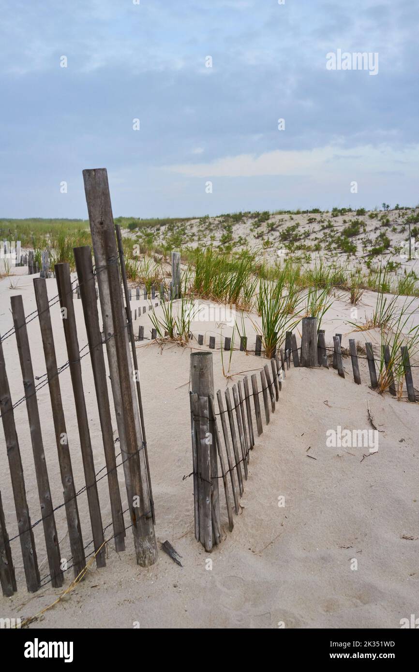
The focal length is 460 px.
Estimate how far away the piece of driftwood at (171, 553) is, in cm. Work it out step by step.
Edge pixels: (162, 542), (181, 567)
Actual span ≈ 17.7 cm
Span in the image = √((181 - 162)² + (567 - 542)²) = 31 px
Distance = focal length × actual span / span in the image = 460 × 17.7 / 31 = 262.6 cm
